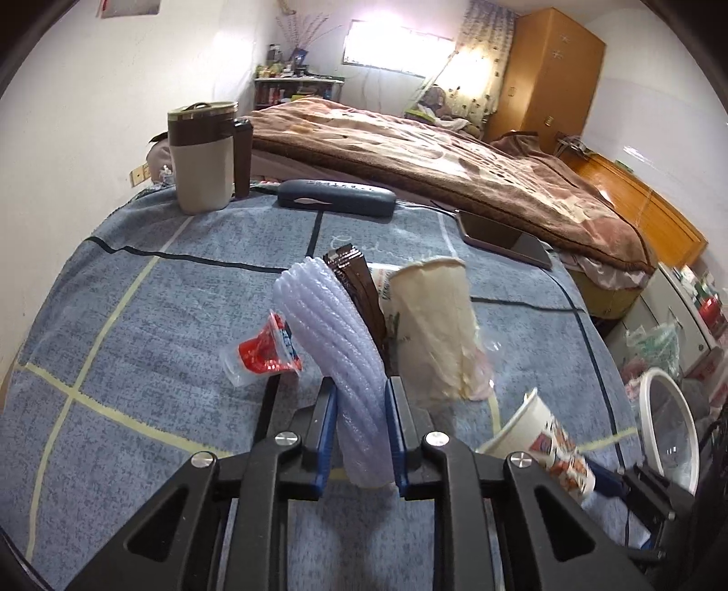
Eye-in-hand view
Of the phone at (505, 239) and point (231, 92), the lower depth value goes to the phone at (505, 239).
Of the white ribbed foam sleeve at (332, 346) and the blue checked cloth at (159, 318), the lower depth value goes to the white ribbed foam sleeve.
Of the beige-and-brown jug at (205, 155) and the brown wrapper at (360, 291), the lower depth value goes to the brown wrapper.
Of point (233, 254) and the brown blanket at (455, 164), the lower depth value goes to point (233, 254).
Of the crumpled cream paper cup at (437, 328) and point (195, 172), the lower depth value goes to the crumpled cream paper cup at (437, 328).
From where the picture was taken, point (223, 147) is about 23.6 cm away.
